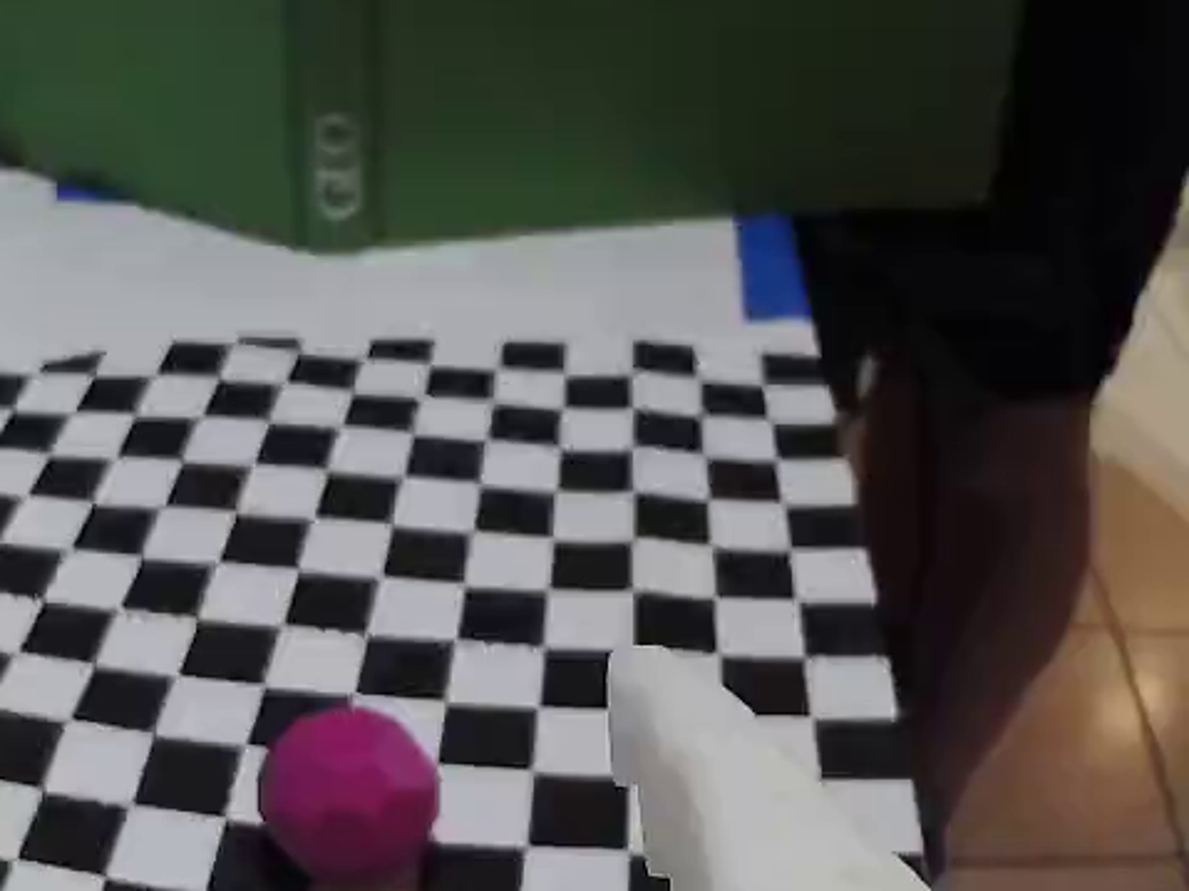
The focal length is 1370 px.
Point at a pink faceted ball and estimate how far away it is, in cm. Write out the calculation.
Position in the image: (348, 797)
Opposite edges: (261, 796), (438, 796)
Apparent size = 438 − 261 = 177 px
True size ≈ 3.2 cm
Depth = focal length × true size ÷ apparent size = 1370 × 3.2 ÷ 177 = 24.8 cm
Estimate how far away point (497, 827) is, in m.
0.260
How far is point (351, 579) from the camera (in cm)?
32.2
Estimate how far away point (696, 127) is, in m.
0.475
